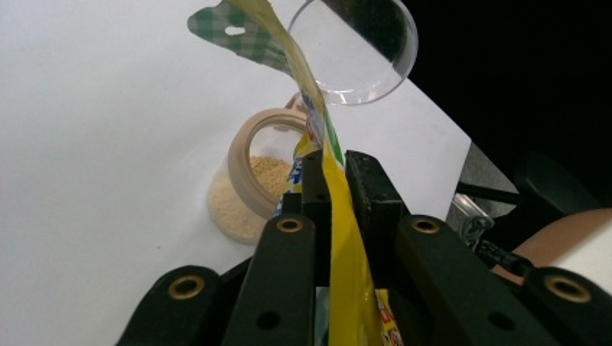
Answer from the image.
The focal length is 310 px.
closest to lens, the spot at (328,49) or the spot at (264,90) = the spot at (328,49)
closest to lens, the spot at (18,195) or the spot at (38,68) = the spot at (18,195)
closest to lens, the spot at (481,192) or the spot at (120,327) = the spot at (120,327)
the spot at (439,156) distance from viewpoint = 42.5 cm
